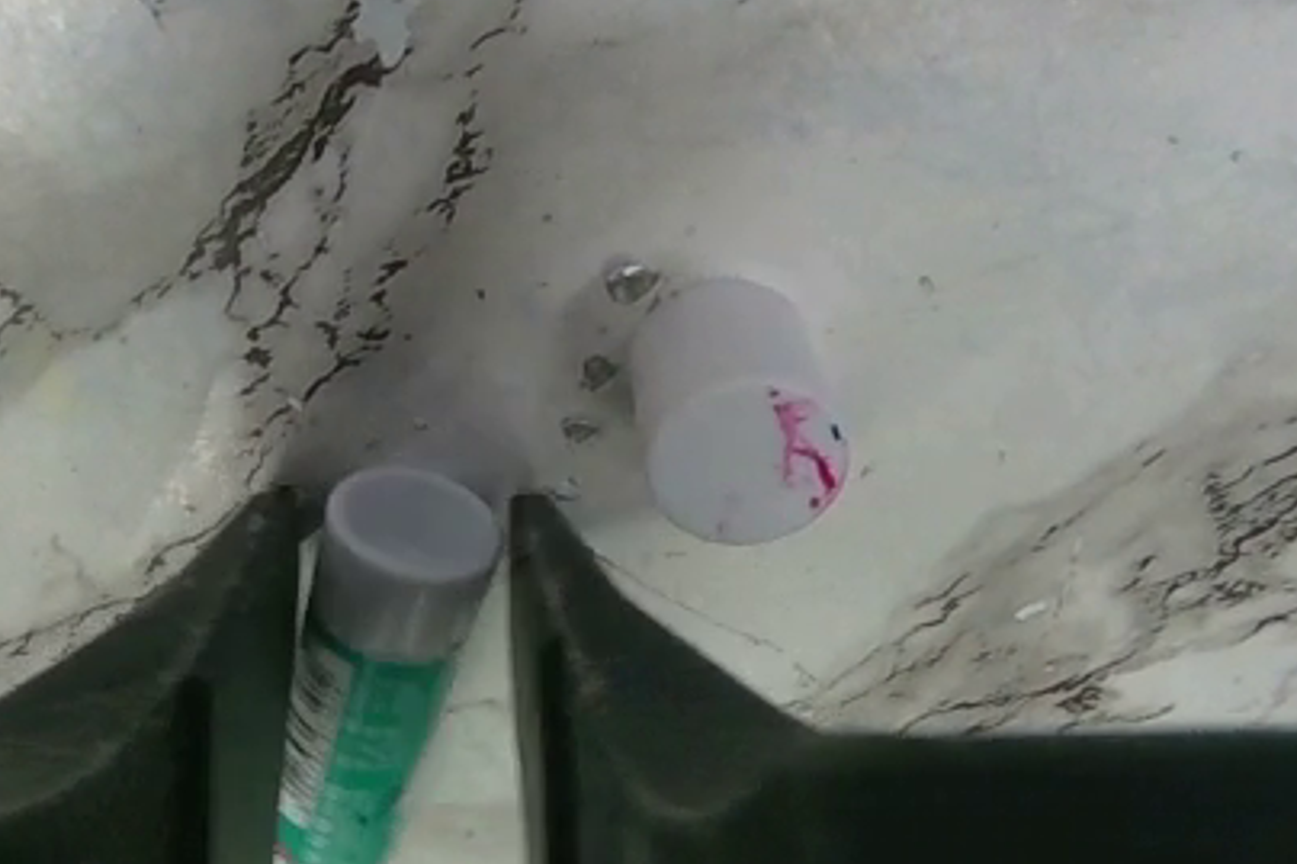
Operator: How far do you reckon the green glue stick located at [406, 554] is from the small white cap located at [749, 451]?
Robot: The small white cap located at [749, 451] lies at a distance from the green glue stick located at [406, 554] of about 4 cm.
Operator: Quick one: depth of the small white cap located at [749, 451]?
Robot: The estimated depth of the small white cap located at [749, 451] from the camera is 12 cm.
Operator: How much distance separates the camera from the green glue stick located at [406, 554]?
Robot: Along the camera's viewing axis, the green glue stick located at [406, 554] is 13 cm out.
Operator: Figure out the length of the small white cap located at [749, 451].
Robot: The estimated length of the small white cap located at [749, 451] is 3 cm.
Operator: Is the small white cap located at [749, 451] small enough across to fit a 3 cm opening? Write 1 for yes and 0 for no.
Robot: 1
